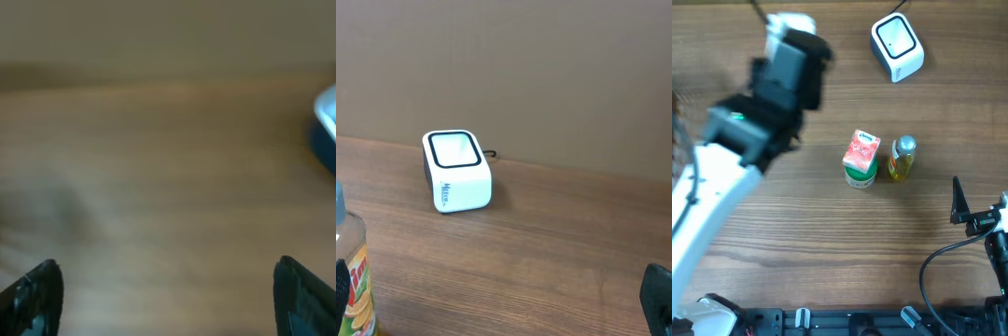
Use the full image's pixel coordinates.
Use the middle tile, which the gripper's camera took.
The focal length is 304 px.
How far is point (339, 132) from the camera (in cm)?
70.2
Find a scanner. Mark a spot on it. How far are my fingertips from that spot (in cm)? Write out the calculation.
Where the fingertips would meet: pixel (494, 278), depth ≈ 9.5 cm
Scanner: pixel (456, 170), depth ≈ 44.6 cm
Forward = object depth - fingertip depth = 44.6 - 9.5 = 35.1 cm
Right of the fingertips ≈ -5.6 cm
Down from the fingertips ≈ -3.0 cm
Distance = sqrt(forward^2 + right^2 + down^2) = sqrt(35.1^2 + (-5.6)^2 + (-3.0)^2) = 35.7 cm
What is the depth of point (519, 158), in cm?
64.4
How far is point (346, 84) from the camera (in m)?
0.647
